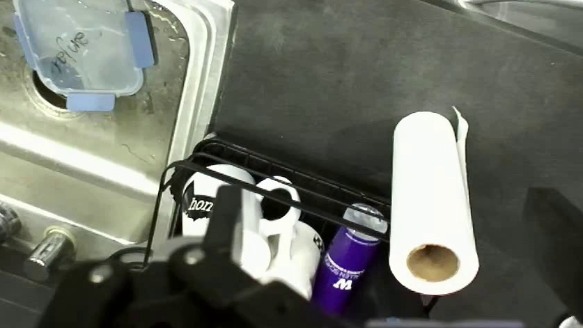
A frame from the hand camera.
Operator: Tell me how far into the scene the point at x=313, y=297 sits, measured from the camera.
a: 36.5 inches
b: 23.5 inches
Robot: b
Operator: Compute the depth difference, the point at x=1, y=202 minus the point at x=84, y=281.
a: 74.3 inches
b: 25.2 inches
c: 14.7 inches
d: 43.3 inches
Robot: b
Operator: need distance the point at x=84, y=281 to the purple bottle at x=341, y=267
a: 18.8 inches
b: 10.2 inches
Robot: a
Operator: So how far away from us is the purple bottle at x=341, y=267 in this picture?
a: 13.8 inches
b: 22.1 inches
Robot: b
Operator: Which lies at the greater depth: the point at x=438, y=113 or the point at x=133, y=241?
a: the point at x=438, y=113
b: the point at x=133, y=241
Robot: b
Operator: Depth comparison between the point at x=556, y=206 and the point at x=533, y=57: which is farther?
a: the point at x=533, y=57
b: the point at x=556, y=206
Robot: a
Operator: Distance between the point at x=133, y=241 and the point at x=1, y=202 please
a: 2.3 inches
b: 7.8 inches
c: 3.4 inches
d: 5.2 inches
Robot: b
